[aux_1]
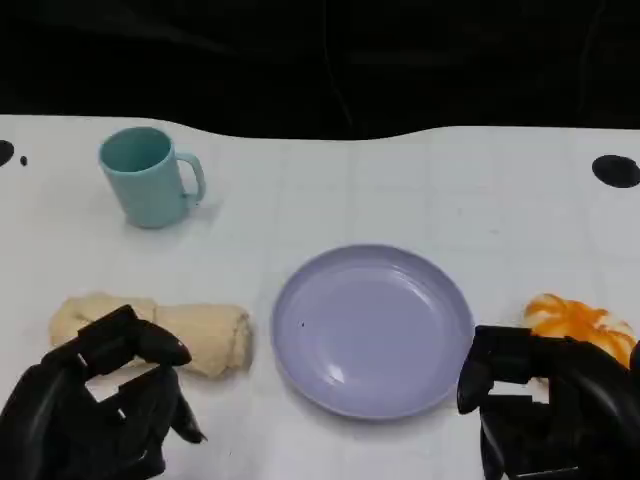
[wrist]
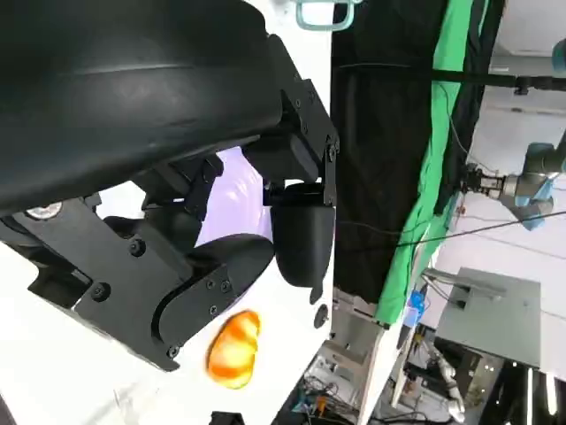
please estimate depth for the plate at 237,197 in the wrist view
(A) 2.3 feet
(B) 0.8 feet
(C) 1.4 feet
C
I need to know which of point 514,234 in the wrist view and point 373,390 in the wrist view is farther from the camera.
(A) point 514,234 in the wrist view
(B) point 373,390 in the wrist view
A
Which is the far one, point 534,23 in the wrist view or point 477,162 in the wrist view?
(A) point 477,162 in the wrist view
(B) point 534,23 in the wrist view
A
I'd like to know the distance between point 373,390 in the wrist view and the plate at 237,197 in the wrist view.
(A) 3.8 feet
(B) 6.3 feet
A
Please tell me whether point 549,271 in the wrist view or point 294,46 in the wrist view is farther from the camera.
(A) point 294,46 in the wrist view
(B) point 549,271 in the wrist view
B
